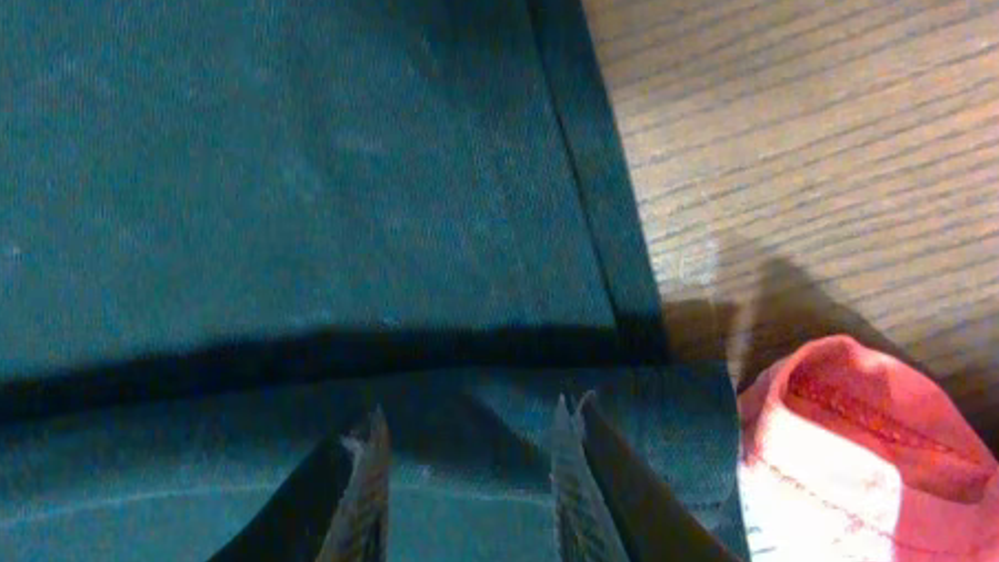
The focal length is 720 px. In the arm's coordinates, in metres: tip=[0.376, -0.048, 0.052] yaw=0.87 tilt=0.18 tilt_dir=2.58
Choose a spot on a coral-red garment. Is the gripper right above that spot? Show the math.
Coral-red garment: pixel (885, 503)
Going straight down, the gripper lands at: (474, 275)
Gap right in the image ≈ 0.079 m
Gap up in the image ≈ -0.034 m
Image right, in the arm's axes = (cos(yaw), sin(yaw)) = (cos(0.87), sin(0.87)) = (0.645, 0.764)
Image up, in the arm's axes = (-sin(yaw), cos(yaw)) = (-0.764, 0.645)
Move = gap right * image right + gap up * image up = 0.079 * (0.645, 0.764) + (-0.034) * (-0.764, 0.645) = (0.077, 0.038) m
Target = tip + move = (0.376, -0.048) + (0.077, 0.038) = (0.453, -0.010) m
Distance to move = sqrt(0.077^2 + 0.038^2) = 0.086 m
Lined up (within 0.02 m)? 0.086 >= 0.02, so no
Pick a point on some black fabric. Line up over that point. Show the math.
Black fabric: pixel (190, 117)
Going straight down, the gripper lands at: (474, 275)
Gap right in the image ≈ -0.060 m
Gap up in the image ≈ 0.033 m
Image right, in the arm's axes = (cos(yaw), sin(yaw)) = (cos(0.87), sin(0.87)) = (0.645, 0.764)
Image up, in the arm's axes = (-sin(yaw), cos(yaw)) = (-0.764, 0.645)
Move = gap right * image right + gap up * image up = -0.060 * (0.645, 0.764) + 0.033 * (-0.764, 0.645) = (-0.064, -0.025) m
Target = tip + move = (0.376, -0.048) + (-0.064, -0.025) = (0.312, -0.073) m
Distance to move = sqrt((-0.064)^2 + (-0.025)^2) = 0.069 m
Already lined up (within 0.02 m)? 0.069 >= 0.02, so no
